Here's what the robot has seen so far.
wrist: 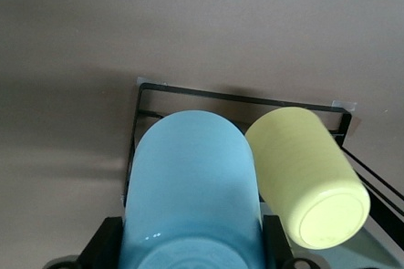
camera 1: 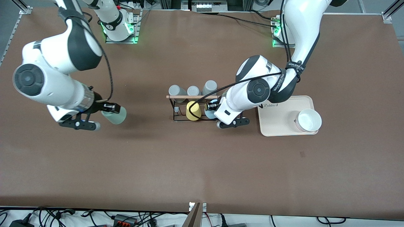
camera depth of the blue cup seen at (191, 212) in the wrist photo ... 12.9 cm
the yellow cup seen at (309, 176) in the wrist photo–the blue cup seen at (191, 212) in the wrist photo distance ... 12.4 cm
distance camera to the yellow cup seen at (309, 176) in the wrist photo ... 23.0 cm
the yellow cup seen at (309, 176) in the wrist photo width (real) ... 6.5 cm
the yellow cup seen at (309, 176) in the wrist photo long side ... 10.7 cm
